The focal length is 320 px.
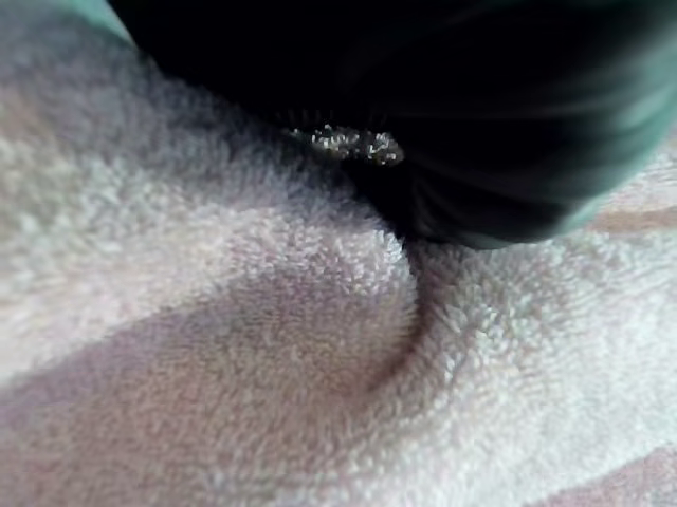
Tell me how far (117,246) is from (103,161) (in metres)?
0.018

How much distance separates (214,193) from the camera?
0.246 ft

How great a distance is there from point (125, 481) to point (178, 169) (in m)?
0.069

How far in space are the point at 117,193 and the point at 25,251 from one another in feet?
0.063

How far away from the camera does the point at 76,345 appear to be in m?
0.070

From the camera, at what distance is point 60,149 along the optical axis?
2.46 inches

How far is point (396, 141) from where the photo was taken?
0.064 metres

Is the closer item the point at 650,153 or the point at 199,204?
the point at 650,153

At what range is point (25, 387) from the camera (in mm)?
66

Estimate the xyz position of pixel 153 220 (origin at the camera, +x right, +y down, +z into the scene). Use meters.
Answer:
(-0.044, -0.010, 0.072)

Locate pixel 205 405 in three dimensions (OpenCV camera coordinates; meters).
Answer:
(-0.033, 0.033, 0.075)

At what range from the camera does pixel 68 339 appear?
6.8 cm

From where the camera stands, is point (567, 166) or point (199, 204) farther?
point (199, 204)

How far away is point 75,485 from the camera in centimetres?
6.6

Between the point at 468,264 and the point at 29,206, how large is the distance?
0.288 feet

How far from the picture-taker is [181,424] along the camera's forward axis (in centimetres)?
7.4

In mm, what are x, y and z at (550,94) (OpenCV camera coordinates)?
(29, -24, 46)

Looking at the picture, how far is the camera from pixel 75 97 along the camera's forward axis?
63 mm
